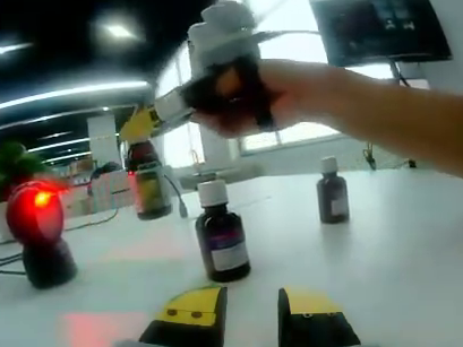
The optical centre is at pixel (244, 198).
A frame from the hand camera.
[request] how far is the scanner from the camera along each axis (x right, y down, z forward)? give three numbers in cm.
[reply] [-26.1, 3.8, 22.1]
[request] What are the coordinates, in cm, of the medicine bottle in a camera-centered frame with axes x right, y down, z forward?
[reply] [-2.1, 3.1, 22.1]
